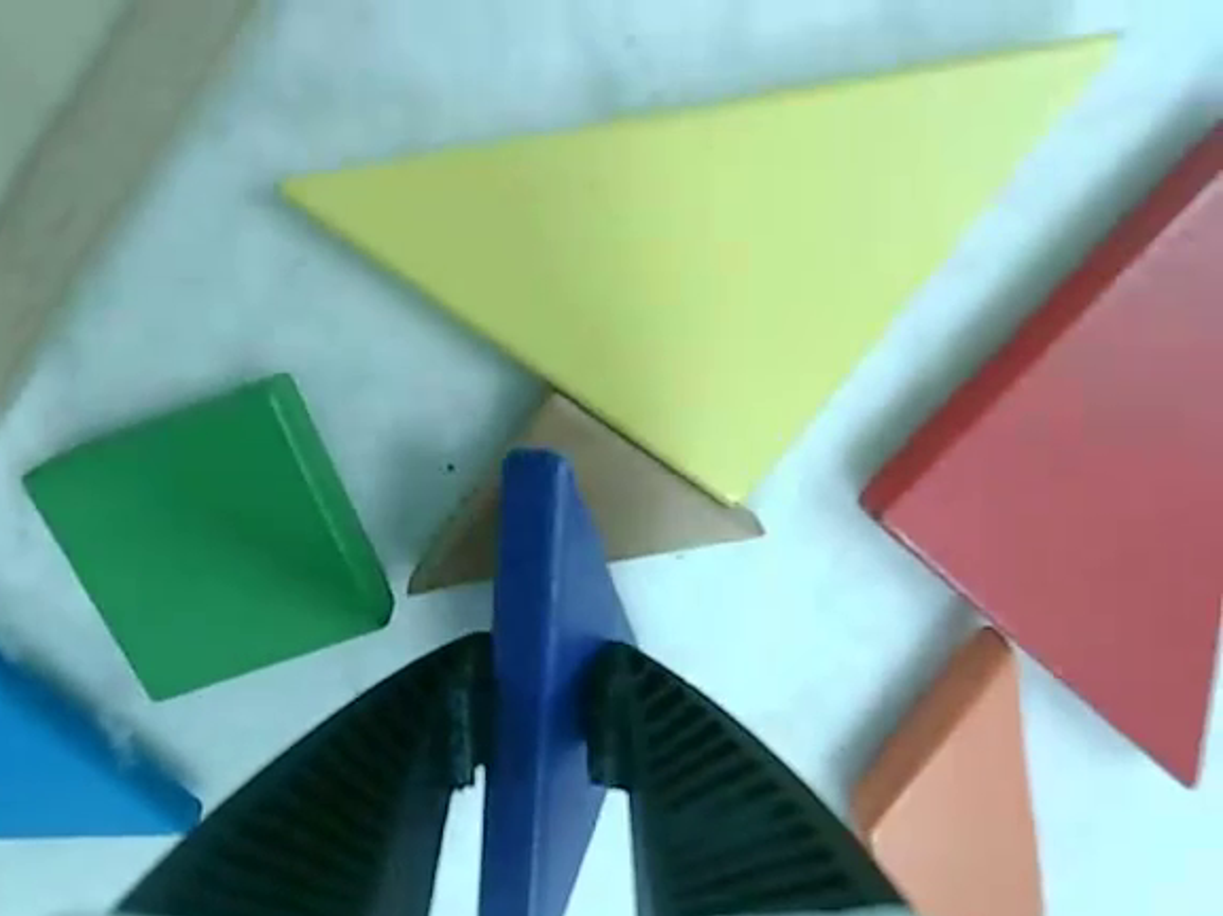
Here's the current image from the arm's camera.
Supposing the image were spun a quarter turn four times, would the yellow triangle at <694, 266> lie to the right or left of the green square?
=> right
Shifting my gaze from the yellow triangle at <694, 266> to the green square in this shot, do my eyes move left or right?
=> left
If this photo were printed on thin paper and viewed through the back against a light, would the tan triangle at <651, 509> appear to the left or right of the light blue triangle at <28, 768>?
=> left
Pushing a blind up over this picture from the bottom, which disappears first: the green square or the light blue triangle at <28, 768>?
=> the light blue triangle
